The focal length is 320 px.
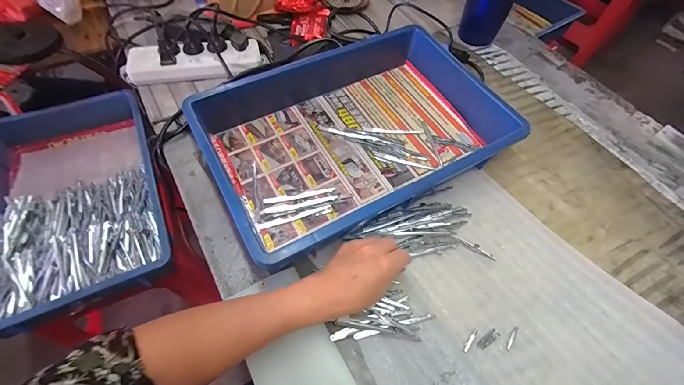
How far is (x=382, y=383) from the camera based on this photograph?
1.180 ft

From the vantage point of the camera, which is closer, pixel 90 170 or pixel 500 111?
pixel 500 111

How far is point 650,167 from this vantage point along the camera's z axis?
1.843 feet

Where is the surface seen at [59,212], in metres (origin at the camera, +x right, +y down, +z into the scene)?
(-0.515, 0.037, 0.584)

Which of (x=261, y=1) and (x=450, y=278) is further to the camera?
(x=261, y=1)

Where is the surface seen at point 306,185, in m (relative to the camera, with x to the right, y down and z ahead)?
(-0.054, -0.011, 0.488)

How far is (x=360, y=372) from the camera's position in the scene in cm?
36.4

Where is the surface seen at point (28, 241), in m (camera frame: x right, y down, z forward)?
(-0.535, 0.083, 0.547)

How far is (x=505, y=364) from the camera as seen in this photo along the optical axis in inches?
14.88

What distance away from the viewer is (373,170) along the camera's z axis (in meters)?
0.511

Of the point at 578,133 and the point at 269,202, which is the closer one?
the point at 269,202

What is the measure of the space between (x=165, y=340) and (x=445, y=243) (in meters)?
0.351

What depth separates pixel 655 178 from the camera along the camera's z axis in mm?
549

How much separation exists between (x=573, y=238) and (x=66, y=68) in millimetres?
1908

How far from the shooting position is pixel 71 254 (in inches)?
20.32

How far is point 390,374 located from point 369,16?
0.757m

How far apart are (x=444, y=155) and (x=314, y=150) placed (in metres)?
0.217

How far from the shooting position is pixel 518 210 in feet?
1.620

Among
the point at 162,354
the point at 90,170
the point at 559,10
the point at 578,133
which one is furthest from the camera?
the point at 559,10

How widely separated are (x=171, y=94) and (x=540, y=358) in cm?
69.5

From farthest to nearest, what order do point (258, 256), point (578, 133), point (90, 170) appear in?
point (90, 170) → point (578, 133) → point (258, 256)

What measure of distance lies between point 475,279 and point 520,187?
0.192m

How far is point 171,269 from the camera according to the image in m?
0.575
